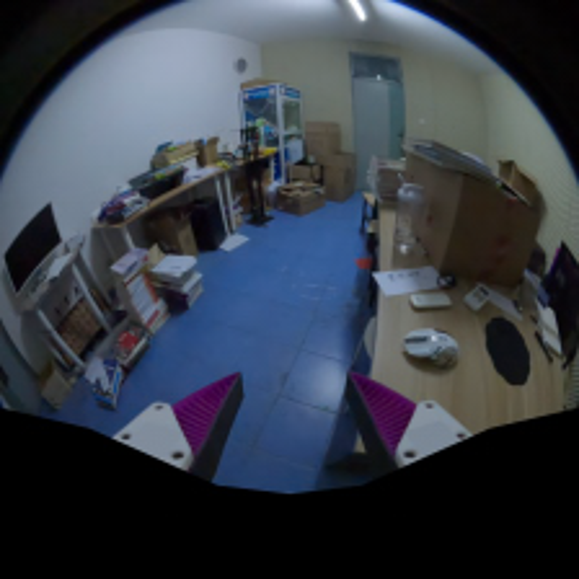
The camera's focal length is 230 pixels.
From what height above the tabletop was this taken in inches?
14.2 inches.
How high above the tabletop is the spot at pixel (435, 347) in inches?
1.4 inches.
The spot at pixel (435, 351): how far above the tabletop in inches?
1.3 inches.
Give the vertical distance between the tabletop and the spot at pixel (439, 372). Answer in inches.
0.0 inches.
